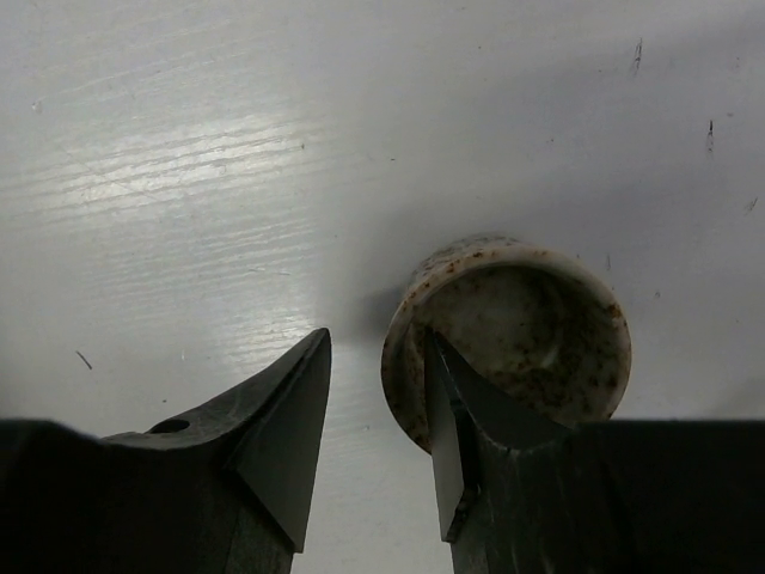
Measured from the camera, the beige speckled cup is 166 mm away.
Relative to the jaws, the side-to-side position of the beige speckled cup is 53 mm to the right.
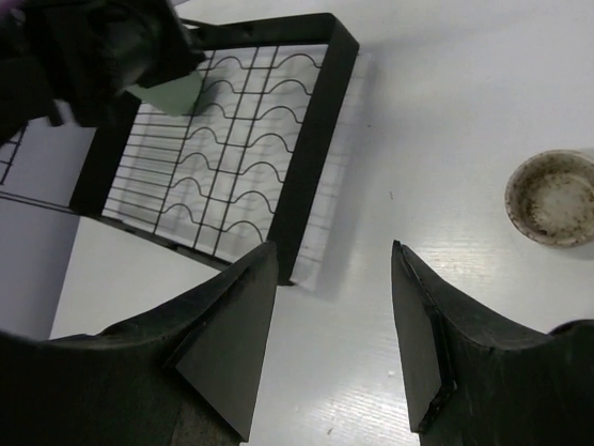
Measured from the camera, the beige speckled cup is 332 mm away.
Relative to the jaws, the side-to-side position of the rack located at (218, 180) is 160 mm to the left.
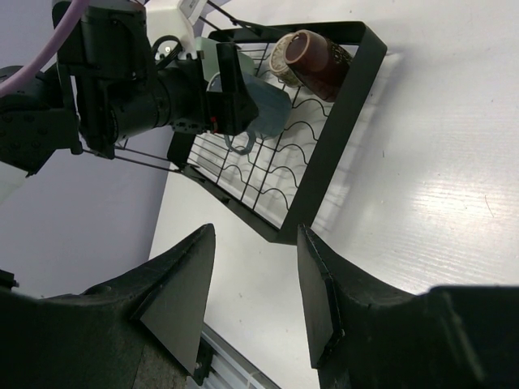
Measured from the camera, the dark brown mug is 374 mm away.
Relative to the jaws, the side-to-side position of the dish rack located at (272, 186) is 15 mm to the right.
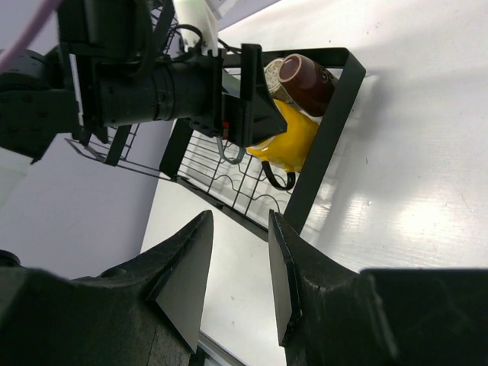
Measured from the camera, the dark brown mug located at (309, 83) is 404 mm away.
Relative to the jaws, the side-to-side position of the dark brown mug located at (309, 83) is 83 mm to the right.
